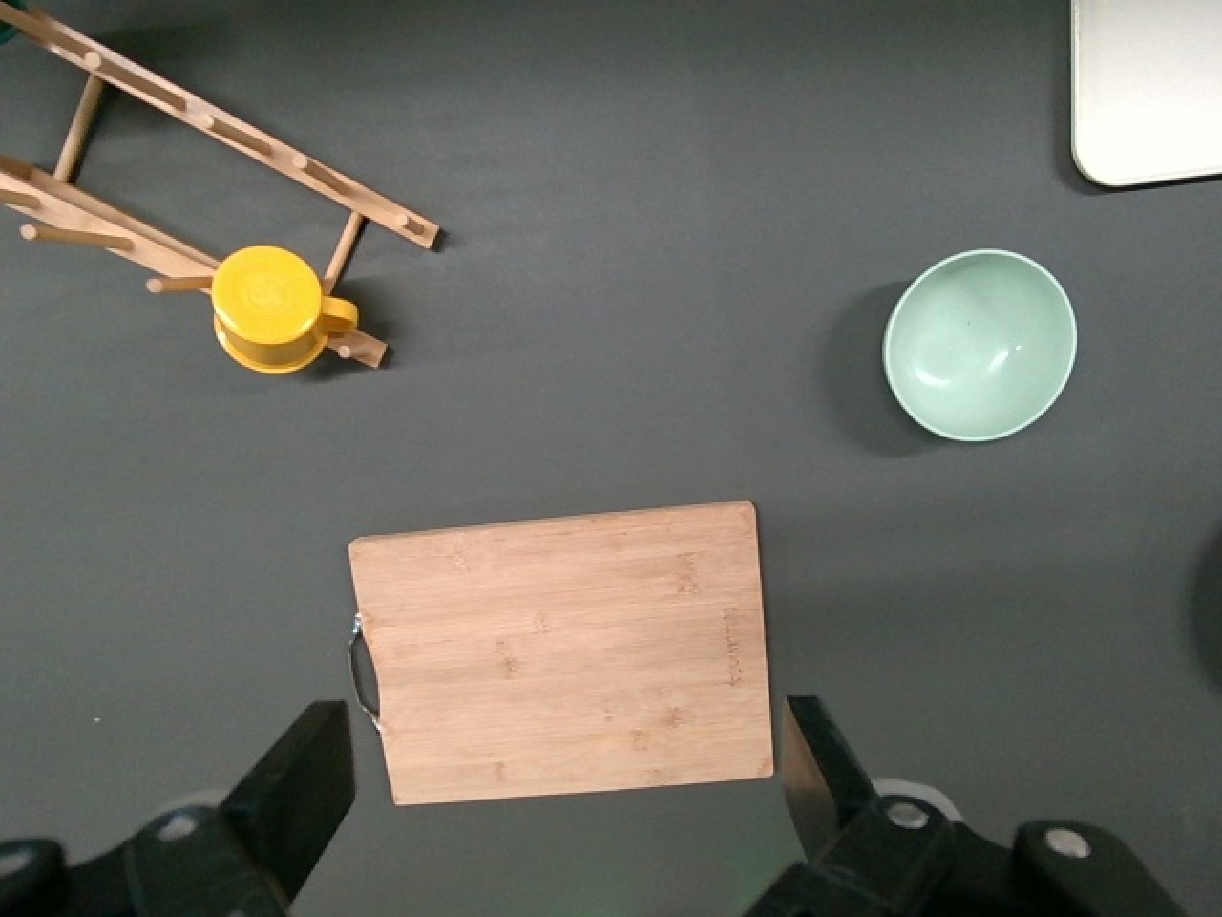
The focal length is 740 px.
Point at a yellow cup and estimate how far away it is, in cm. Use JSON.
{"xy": [273, 316], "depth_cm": 48.2}
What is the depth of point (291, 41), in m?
0.552
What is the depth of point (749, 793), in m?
0.640
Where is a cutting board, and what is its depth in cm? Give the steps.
Position in the image: (579, 654)
Endpoints: (378, 673), (764, 638)
Size in pixels = √((764 - 378)² + (673 - 638)²) = 388 px
True size ≈ 32.4 cm
Distance from the camera = focal length · true size / size in pixels = 740 · 32.4 / 388 = 61.8 cm
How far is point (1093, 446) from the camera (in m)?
0.584
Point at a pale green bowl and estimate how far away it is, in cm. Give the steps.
Position in the image: (982, 333)
Endpoints: (980, 251), (980, 440)
Size in pixels = 440 - 251 = 189 px
True size ≈ 13.6 cm
Distance from the camera = focal length · true size / size in pixels = 740 · 13.6 / 189 = 53.2 cm
